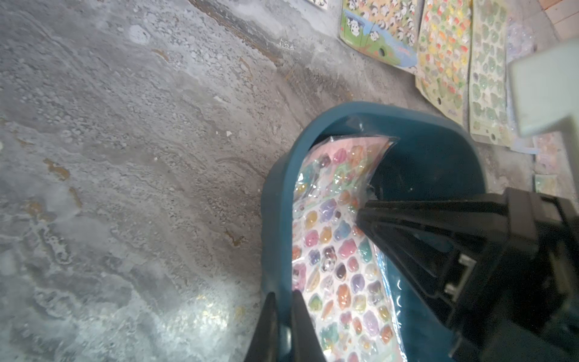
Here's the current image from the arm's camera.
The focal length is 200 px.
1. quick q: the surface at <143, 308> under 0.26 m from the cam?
yes
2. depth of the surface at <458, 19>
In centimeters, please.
24.5 cm
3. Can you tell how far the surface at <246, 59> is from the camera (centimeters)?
14.1 cm
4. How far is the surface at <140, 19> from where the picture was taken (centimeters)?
11.7 cm
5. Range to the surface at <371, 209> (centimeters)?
14.7 cm
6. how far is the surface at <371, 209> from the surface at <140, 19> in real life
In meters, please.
0.183 m
